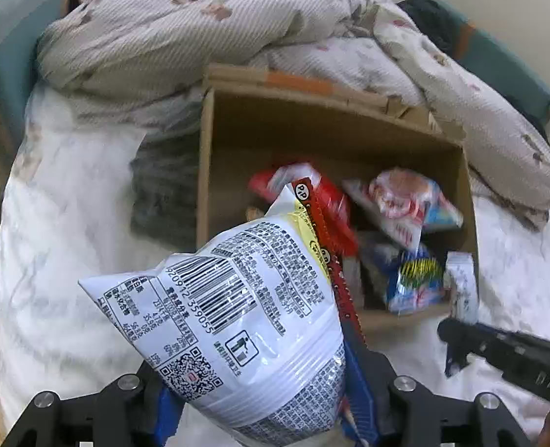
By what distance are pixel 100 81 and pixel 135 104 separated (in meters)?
0.070

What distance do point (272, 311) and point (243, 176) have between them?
24.1 centimetres

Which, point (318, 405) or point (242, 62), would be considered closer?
point (318, 405)

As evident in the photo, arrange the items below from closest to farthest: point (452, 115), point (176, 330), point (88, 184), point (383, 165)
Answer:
point (176, 330) < point (88, 184) < point (383, 165) < point (452, 115)

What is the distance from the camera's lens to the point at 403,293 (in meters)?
0.265

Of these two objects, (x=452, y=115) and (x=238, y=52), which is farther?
(x=452, y=115)

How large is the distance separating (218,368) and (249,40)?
0.444 m

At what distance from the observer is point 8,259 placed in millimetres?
249

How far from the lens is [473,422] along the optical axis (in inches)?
2.22

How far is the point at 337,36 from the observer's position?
1.798 ft

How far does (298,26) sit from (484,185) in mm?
440

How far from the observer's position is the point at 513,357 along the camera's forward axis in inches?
4.56

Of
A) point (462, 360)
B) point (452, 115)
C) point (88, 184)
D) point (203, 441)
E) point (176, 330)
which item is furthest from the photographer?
point (452, 115)

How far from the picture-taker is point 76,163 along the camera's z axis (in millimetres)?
335

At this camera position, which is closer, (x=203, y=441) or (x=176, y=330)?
(x=176, y=330)

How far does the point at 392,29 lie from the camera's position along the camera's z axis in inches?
23.20

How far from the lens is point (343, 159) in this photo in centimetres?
35.0

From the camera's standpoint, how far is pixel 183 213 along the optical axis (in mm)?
295

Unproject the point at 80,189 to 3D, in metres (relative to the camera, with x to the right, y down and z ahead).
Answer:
(-0.239, -0.046, 0.315)

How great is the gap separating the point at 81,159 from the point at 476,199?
2.122 ft

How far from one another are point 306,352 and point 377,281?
23.6 centimetres

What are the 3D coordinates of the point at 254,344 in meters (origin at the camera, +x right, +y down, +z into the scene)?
(-0.006, 0.034, 0.079)

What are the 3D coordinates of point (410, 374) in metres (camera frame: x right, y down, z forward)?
(0.155, 0.166, 0.284)
